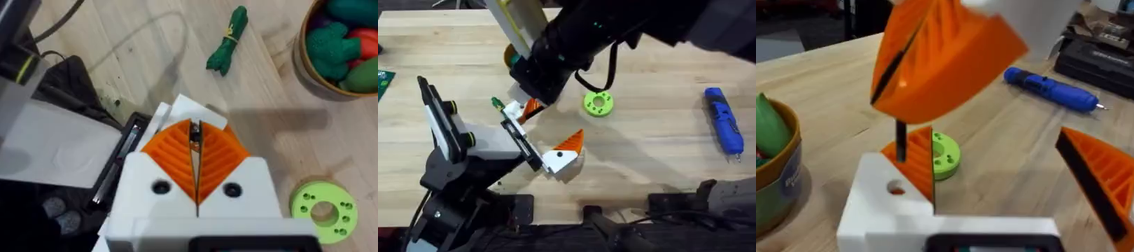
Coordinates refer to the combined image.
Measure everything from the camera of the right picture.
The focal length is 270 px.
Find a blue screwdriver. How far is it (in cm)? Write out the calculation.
Pixel: (1054, 88)
Edges: (1048, 99), (1055, 79)
Size in pixels = sqrt((1055 - 1048)^2 + (99 - 79)^2) = 21 px
Physical size ≈ 4.3 cm
Depth = focal length * physical size / size in pixels = 270 * 4.3 / 21 = 55.3 cm
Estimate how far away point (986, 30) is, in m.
0.078
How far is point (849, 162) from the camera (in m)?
0.371
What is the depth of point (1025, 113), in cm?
53.5
